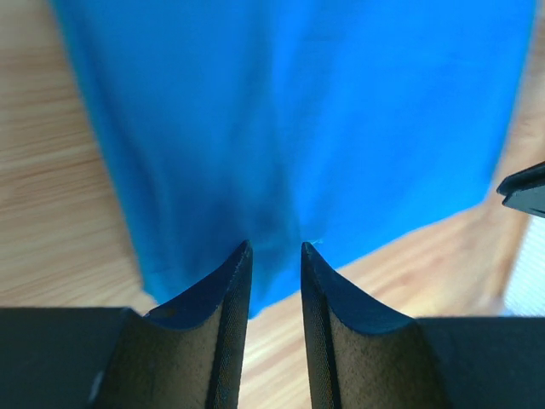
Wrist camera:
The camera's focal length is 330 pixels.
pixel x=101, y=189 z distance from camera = 13 cm
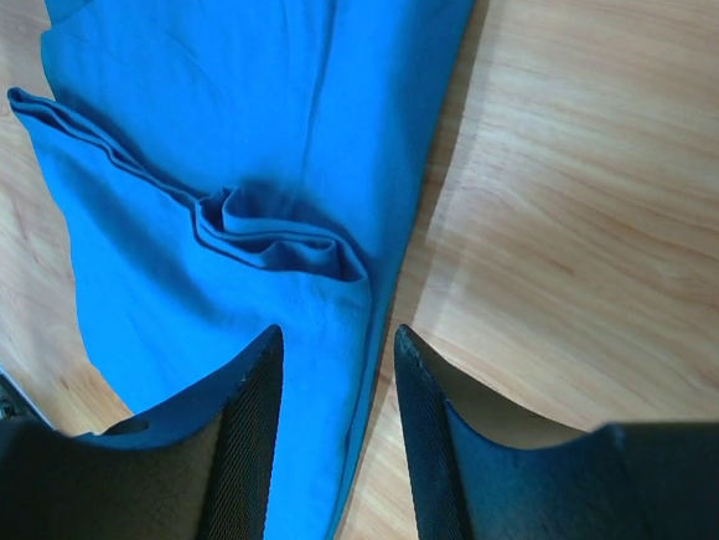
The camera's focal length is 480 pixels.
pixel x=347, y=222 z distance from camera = 16 cm
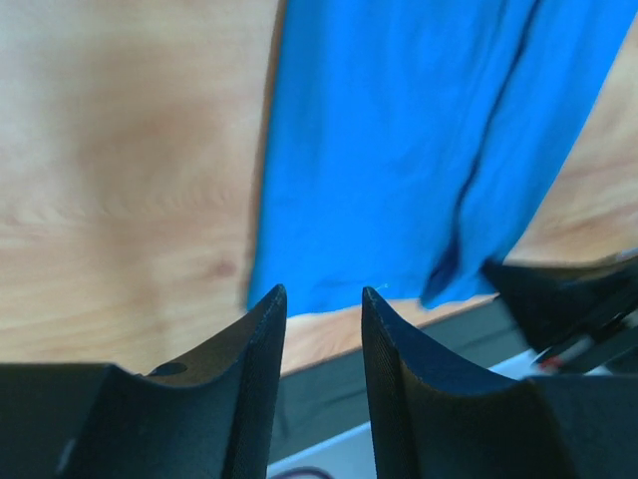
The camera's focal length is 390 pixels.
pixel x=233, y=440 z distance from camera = 6 cm
